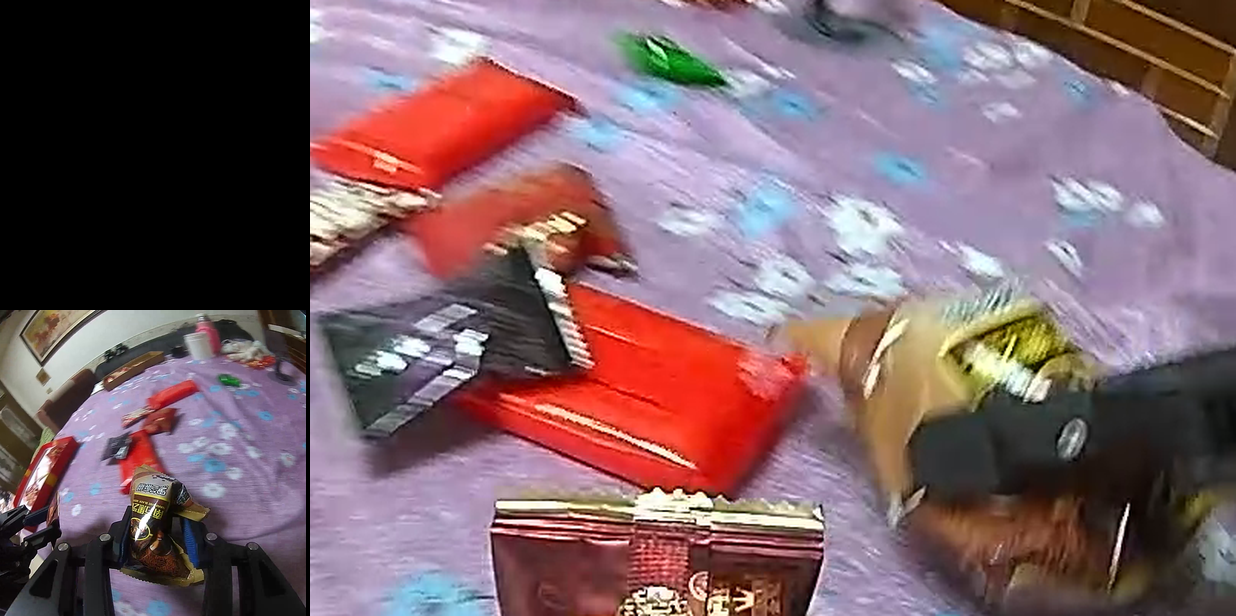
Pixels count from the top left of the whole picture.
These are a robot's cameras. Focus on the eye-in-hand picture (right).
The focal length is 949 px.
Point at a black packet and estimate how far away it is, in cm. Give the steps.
Position in the image: (447, 356)
Endpoints: (340, 385), (566, 300)
Size in the image = √((566 - 340)² + (385 - 300)²) = 241 px
Physical size ≈ 6.2 cm
Distance from the camera = focal length · physical size / size in the image = 949 · 6.2 / 241 = 24.4 cm
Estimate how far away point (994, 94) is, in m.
0.469
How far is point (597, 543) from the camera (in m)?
0.116
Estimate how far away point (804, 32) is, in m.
0.526
